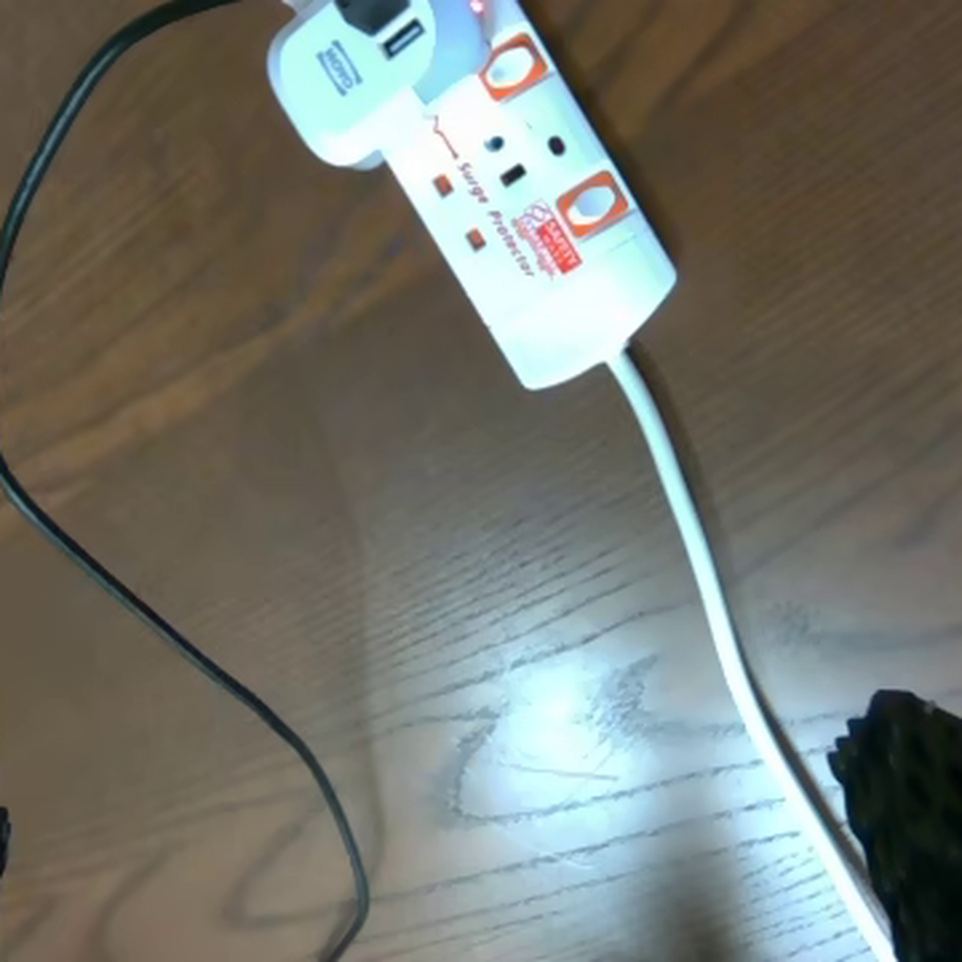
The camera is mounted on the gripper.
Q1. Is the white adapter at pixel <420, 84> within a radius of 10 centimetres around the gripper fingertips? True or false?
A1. False

